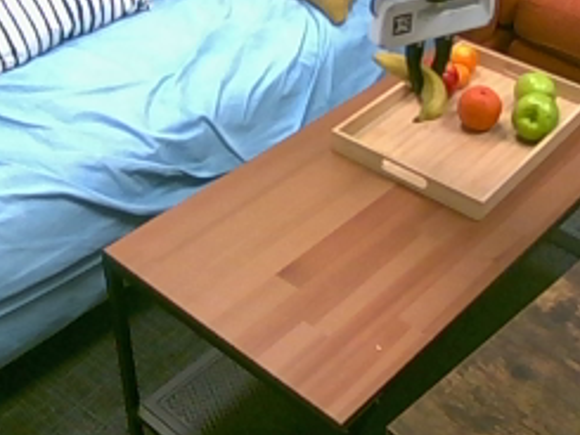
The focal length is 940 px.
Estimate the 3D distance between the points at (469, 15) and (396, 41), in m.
0.126
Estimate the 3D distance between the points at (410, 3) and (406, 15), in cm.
1.9
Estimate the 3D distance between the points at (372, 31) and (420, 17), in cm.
7.2
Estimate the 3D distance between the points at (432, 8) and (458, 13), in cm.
4.7
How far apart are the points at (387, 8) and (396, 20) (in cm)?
2.9
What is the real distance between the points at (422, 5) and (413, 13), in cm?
1.7
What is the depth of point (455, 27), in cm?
138.6
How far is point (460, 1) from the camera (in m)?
1.370
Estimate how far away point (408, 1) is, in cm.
132.5
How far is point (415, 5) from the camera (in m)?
1.334
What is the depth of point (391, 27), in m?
1.334
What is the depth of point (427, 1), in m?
1.335
